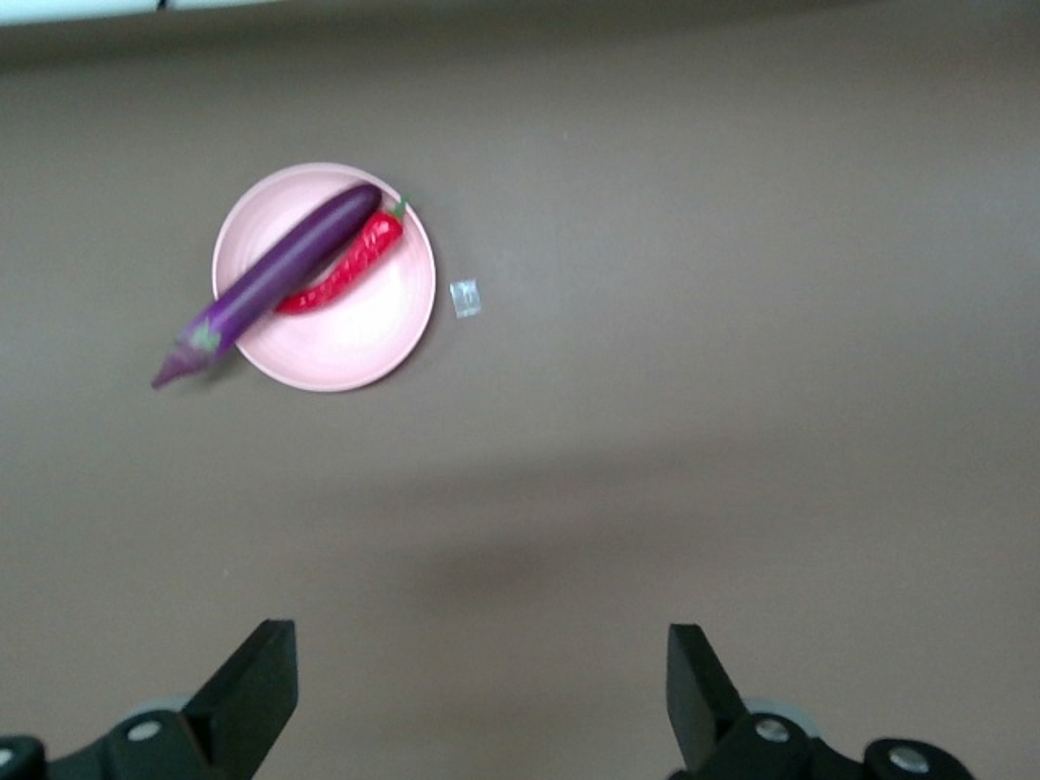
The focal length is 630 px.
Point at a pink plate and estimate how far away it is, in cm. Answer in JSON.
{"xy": [345, 345], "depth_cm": 58.4}
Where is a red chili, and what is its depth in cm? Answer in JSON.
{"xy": [384, 228], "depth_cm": 55.2}
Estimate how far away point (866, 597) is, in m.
0.604
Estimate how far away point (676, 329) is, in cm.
58.6
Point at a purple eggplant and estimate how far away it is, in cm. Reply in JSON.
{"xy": [330, 226], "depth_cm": 54.1}
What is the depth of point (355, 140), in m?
0.574
